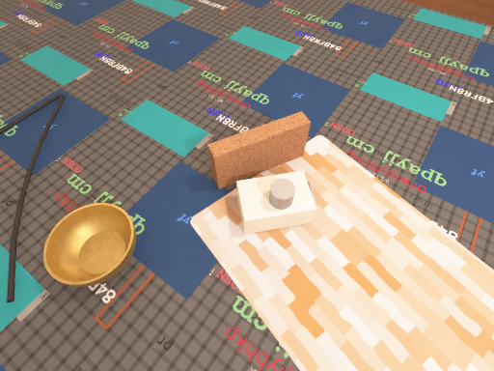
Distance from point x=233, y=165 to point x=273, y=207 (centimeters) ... 6.8 centimeters
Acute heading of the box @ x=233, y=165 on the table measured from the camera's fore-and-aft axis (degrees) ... 65°
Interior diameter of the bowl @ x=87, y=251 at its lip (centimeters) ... 7.9 centimeters
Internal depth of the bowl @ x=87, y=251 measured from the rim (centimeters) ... 2.9 centimeters
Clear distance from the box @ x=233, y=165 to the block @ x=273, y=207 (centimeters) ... 1.8 centimeters
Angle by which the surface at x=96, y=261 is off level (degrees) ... 0°
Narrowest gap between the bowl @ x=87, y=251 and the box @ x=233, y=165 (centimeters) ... 10.1 centimeters
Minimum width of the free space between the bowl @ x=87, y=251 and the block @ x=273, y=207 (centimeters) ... 10.9 centimeters
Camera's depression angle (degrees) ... 56°
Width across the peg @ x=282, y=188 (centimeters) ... 2.5 centimeters
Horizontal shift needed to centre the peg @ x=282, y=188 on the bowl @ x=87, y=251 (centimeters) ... 19.5 centimeters
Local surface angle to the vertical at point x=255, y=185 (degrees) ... 90°
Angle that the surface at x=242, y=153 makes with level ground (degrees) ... 89°
